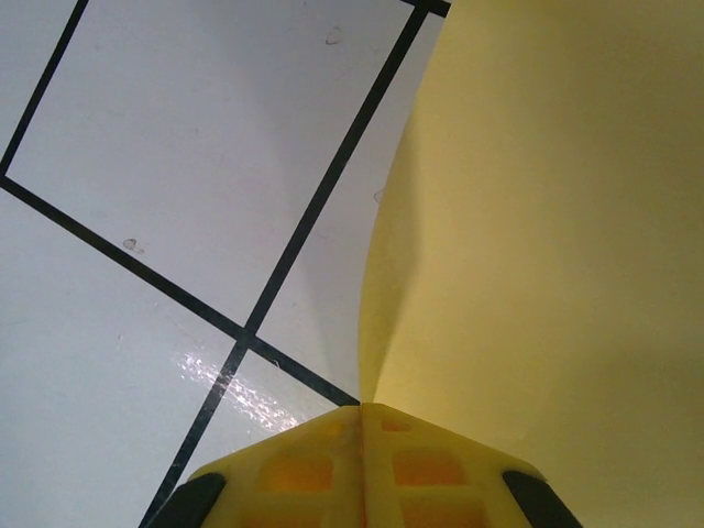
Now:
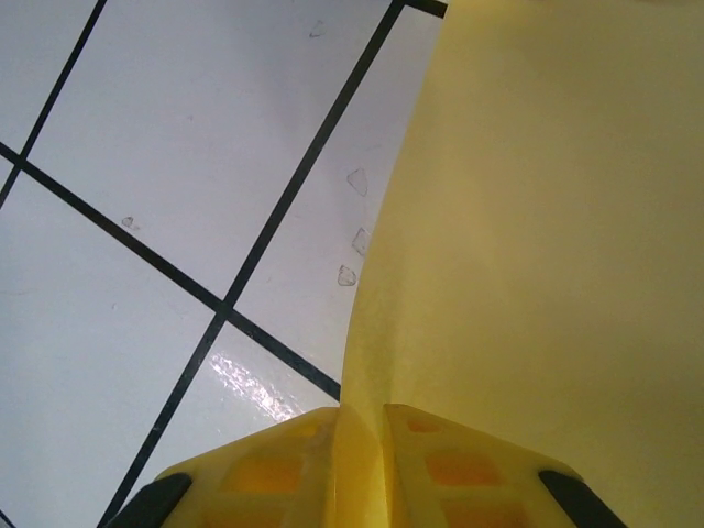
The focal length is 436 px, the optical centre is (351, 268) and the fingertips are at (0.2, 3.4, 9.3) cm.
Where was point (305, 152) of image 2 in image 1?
[326, 171]
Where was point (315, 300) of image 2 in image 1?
[345, 326]
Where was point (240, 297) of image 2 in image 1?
[262, 324]
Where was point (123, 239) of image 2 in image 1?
[126, 263]
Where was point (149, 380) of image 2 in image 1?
[165, 413]
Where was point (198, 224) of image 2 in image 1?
[211, 247]
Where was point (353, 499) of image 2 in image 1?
out of view
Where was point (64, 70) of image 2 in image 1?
[44, 76]
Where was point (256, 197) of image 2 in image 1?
[275, 218]
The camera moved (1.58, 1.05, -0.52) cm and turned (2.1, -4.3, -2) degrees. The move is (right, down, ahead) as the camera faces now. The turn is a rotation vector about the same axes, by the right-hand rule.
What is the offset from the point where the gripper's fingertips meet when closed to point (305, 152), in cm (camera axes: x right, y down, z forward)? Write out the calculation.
Match in image 1: (326, 171)
Lens distortion: small
With the camera's turn undone = (326, 171) rotated by (-2.1, 4.3, 2) degrees = (362, 188)
Disparity in x = 362 − 305 = 57 px
Pixels from centre = 362 − 351 = 11 px
Depth = (focal length × move right − pixels from centre × move ahead) ÷ disparity = (436 × 1.58 − 11 × (-0.52)) ÷ 57 = (688.88 − (-5.72)) ÷ 57 = 694.6 ÷ 57 = 12.2 cm
Right of the camera = (x − centre x) × depth ÷ focal length = (305 − 351) × 12.2 ÷ 436 = -1.3 cm
Down from the camera = (y − centre y) × depth ÷ focal length = (152 − 268) × 12.2 ÷ 436 = -3.2 cm
From the fingertips = (right, down, depth) − fingertips = (-1.3, -3.2, 12.2) − (0.2, 3.4, 9.3) = (-1.5, -6.6, 2.9) cm
Between the fingers? no
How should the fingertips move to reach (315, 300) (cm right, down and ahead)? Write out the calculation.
Match in image 1: (345, 326)
Lens distortion: small
With the camera's turn undone = (345, 326) rotated by (-2.1, 4.3, 2) degrees = (375, 343)
Disparity in x = 375 − 315 = 60 px
Pixels from centre = 375 − 351 = 24 px
Depth = (focal length × move right − pixels from centre × move ahead) ÷ disparity = (436 × 1.58 − 24 × (-0.52)) ÷ 60 = (688.88 − (-12.48)) ÷ 60 = 701.36 ÷ 60 = 11.7 cm
Right of the camera = (x − centre x) × depth ÷ focal length = (315 − 351) × 11.7 ÷ 436 = -1.0 cm
Down from the camera = (y − centre y) × depth ÷ focal length = (300 − 268) × 11.7 ÷ 436 = 0.9 cm
From the fingertips = (right, down, depth) − fingertips = (-1.0, 0.9, 11.7) − (0.2, 3.4, 9.3) = (-1.2, -2.5, 2.4) cm
Between the fingers? no
